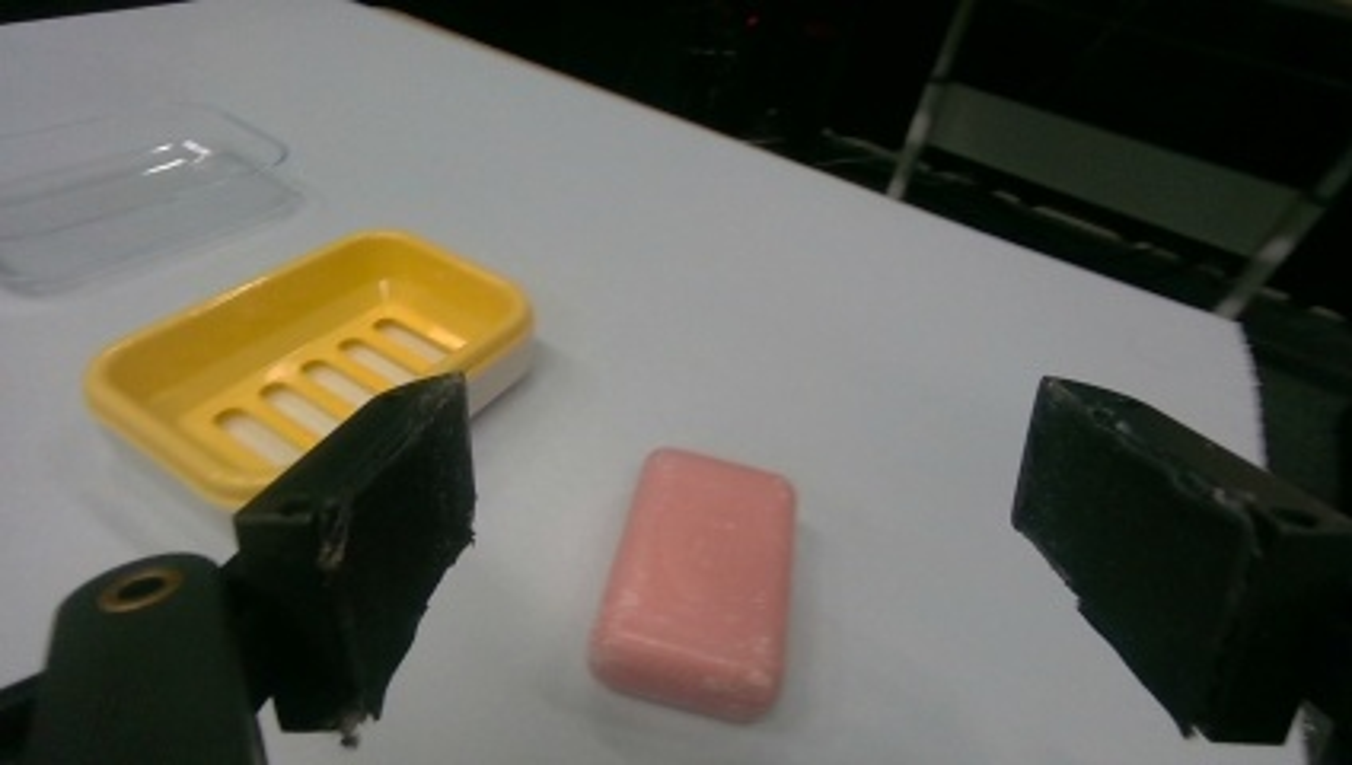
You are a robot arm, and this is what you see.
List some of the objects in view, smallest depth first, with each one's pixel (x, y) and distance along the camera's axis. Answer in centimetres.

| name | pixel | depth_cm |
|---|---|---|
| pink soap bar | [693, 616] | 18.5 |
| yellow soap dish | [224, 393] | 24.4 |
| clear plastic tray | [81, 202] | 34.2 |

